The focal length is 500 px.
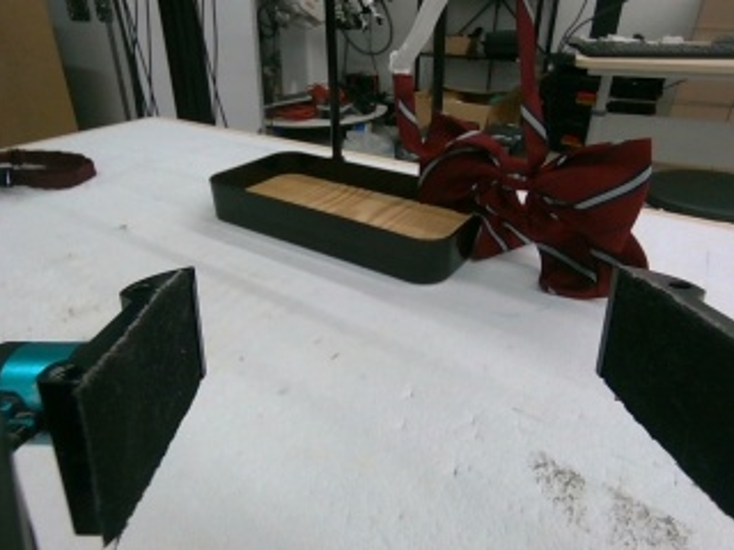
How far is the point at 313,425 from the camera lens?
20.3 cm

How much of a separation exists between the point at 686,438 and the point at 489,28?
11.046 ft

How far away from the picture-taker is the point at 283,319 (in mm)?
266

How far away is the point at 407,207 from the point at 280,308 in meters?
0.15

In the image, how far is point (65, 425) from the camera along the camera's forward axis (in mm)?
60

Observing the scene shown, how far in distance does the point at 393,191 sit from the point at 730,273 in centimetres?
22.9

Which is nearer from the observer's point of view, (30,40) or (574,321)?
(574,321)

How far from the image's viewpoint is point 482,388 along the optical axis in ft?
0.73

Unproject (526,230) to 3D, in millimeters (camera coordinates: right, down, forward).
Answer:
(97, -27, 310)

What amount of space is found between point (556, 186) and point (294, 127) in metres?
2.75

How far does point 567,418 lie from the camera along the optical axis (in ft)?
0.68

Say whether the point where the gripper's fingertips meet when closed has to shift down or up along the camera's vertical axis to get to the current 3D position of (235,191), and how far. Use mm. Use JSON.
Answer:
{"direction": "up", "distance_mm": 66}

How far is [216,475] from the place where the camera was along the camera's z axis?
0.594 ft

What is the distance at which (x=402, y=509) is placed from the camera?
0.561 feet

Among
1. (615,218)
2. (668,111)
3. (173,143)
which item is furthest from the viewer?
(668,111)

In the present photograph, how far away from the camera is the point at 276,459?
0.19 m

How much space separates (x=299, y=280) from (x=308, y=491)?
0.15 metres

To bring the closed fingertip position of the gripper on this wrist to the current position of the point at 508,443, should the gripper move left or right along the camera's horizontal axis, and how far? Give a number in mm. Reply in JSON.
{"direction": "right", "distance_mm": 50}

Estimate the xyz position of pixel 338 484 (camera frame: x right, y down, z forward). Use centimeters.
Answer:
(-1.1, 7.5, 17.9)

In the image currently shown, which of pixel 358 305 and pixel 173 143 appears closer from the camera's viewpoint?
pixel 358 305

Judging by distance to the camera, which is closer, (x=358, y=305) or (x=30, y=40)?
(x=358, y=305)

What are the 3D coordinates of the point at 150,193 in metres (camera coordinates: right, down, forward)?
(-0.191, -0.071, 0.429)

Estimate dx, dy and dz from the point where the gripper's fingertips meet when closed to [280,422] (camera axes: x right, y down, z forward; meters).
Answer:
(-0.040, 0.054, 0.091)

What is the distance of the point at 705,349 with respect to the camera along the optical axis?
0.08 m

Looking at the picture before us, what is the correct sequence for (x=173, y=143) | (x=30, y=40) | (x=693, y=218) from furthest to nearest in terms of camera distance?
(x=30, y=40) > (x=173, y=143) > (x=693, y=218)

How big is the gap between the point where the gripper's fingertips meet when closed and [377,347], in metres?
0.14

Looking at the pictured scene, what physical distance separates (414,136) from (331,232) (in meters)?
0.08
